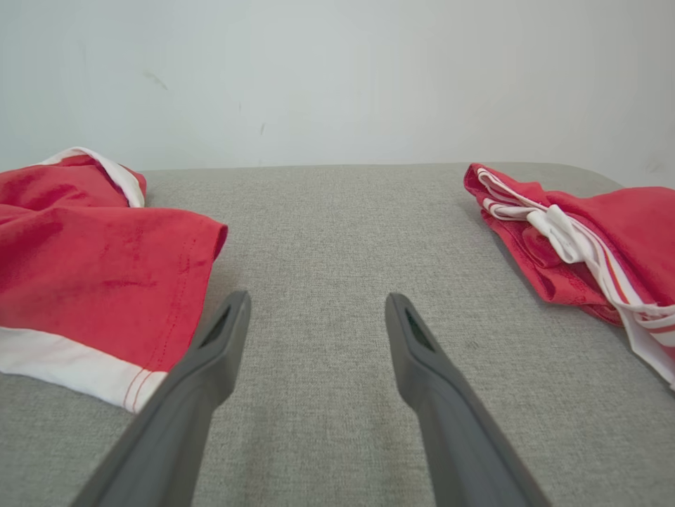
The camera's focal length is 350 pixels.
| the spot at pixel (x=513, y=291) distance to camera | 8.4 in |
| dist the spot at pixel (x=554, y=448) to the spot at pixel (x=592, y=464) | 0.6 in |
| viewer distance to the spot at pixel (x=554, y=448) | 5.8 in |
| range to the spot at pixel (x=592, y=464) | 5.6 in |
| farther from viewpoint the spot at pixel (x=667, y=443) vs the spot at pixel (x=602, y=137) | The spot at pixel (x=602, y=137) |
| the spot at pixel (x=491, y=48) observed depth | 20.1 in |
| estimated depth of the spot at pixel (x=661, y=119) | 22.4 in |
